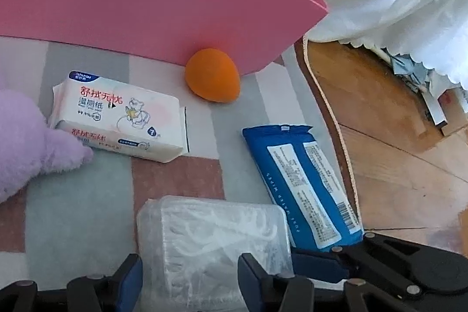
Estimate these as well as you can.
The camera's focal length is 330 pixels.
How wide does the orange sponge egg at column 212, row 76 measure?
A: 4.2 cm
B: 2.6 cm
A: 4.2 cm
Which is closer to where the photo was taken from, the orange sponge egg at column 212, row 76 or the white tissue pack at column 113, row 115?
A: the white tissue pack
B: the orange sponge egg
A: the white tissue pack
